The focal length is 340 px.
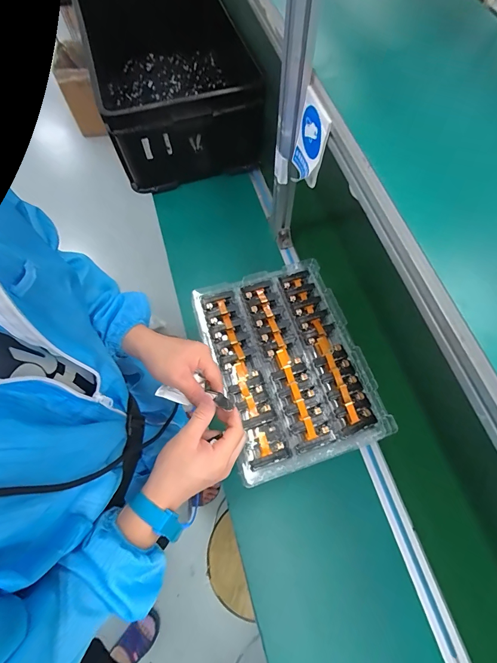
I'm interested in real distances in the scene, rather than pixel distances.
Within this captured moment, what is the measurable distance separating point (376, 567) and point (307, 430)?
325mm

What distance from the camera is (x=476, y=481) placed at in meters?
0.676

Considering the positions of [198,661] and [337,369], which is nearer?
[337,369]

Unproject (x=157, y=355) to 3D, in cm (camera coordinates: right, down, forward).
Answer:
(-12.5, 3.3, 47.1)

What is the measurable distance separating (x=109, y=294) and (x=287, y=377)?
336 millimetres

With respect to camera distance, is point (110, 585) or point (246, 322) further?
point (246, 322)

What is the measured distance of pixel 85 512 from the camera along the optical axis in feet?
1.195

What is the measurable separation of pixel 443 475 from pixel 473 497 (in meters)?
0.063

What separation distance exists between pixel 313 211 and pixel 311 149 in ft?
1.063

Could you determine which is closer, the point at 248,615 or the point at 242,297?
the point at 242,297

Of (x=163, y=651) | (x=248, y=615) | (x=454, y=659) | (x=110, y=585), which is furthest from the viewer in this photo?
(x=163, y=651)

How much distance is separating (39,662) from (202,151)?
102.5 centimetres

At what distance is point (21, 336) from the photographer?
0.832 ft

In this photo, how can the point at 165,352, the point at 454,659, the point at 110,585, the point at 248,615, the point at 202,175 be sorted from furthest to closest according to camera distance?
the point at 202,175 → the point at 248,615 → the point at 454,659 → the point at 165,352 → the point at 110,585

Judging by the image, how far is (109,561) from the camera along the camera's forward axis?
35.2 centimetres

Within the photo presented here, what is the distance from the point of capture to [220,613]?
1.326 metres

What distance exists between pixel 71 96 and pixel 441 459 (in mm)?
2421

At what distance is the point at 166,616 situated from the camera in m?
1.277

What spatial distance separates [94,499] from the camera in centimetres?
36.9

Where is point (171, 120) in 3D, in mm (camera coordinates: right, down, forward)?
(-185, -511, 827)

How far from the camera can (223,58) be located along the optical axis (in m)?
1.126

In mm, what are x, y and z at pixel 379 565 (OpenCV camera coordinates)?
(257, 458, 646)

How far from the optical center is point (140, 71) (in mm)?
1102
